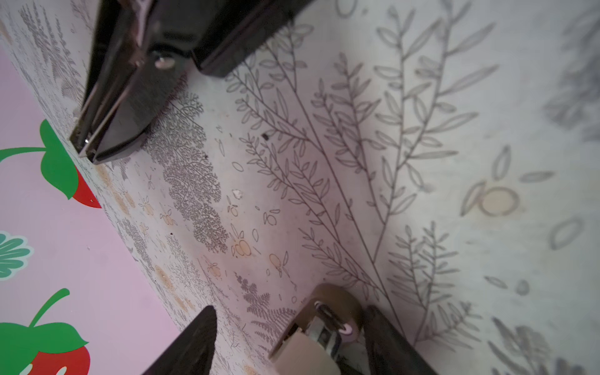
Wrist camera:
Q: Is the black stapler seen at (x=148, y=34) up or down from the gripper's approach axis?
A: The gripper should go up.
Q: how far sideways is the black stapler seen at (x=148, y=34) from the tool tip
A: That's 3.9 centimeters to the left.
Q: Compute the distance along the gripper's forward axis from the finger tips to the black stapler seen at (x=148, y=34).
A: 1.2 centimeters along the approach axis.
